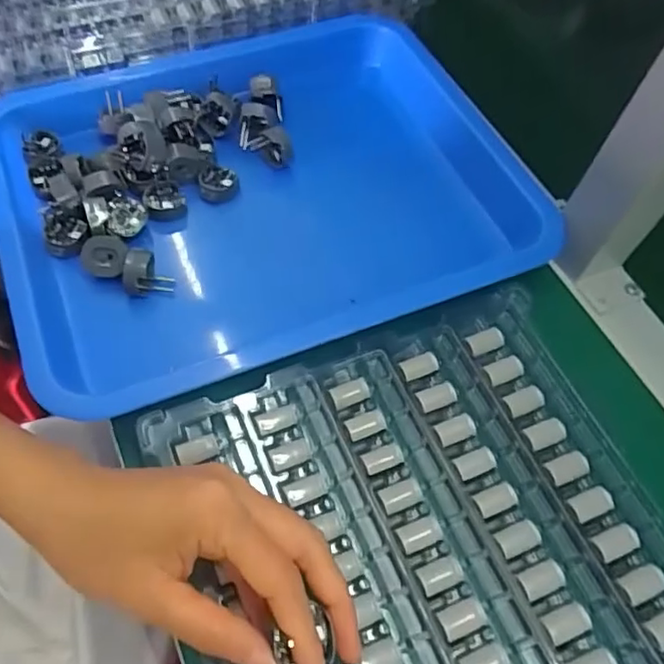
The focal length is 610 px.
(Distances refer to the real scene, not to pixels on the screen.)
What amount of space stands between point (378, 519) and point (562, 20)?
1.04 metres

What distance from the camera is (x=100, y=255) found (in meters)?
0.37

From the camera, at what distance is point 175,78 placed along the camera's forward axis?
0.44 m

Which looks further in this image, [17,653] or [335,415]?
[17,653]

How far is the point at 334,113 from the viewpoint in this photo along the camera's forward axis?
1.683 feet

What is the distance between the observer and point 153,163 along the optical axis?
0.40 metres

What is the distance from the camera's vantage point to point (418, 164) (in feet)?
1.64

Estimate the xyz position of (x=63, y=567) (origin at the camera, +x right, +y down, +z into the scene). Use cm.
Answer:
(-10.7, 9.3, 23.9)

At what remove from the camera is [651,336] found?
15.96 inches

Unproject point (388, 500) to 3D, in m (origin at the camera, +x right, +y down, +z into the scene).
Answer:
(0.027, 0.083, 0.309)

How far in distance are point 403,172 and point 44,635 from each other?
43.5 cm

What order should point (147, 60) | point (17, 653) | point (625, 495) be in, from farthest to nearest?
1. point (147, 60)
2. point (17, 653)
3. point (625, 495)

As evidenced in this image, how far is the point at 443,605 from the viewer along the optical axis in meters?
0.29

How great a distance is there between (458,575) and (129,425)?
175mm

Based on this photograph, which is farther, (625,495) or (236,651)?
(625,495)

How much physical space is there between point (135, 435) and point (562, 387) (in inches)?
9.07

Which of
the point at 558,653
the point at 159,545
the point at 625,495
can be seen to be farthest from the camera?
the point at 625,495

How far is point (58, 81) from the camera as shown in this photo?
1.403 feet

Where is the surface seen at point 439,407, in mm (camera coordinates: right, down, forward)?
(58, 40, 337)

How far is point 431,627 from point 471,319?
166 mm

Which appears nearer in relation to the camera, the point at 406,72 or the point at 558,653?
the point at 558,653

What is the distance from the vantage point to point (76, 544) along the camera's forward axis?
0.24 m

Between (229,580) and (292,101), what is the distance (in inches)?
15.03
